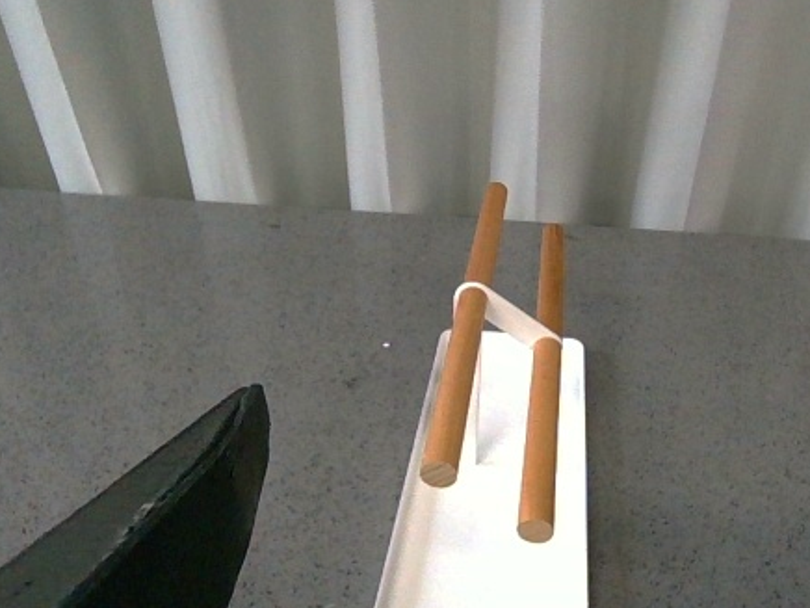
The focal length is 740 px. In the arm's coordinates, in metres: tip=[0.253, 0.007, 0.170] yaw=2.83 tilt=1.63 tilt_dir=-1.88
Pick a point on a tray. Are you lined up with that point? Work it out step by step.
Tray: at (487, 551)
Where the gripper would land if it went straight down: below the image
Offset right in the image ≈ -0.005 m
Offset up in the image ≈ 0.203 m
Image right, in the arm's axes = (cos(yaw), sin(yaw)) = (cos(2.83), sin(2.83)) = (-0.952, 0.307)
Image up, in the arm's axes = (-sin(yaw), cos(yaw)) = (-0.307, -0.952)
Move = offset right × image right + offset up × image up = -0.005 × (-0.952, 0.307) + 0.203 × (-0.307, -0.952) = (-0.058, -0.195) m
Goal = tip + move = (0.253, 0.007) + (-0.058, -0.195) = (0.195, -0.188) m
Length of the move = √((-0.058)² + (-0.195)²) = 0.203 m
Lined up (within 0.02 m)? 0.203 ≥ 0.02, so no
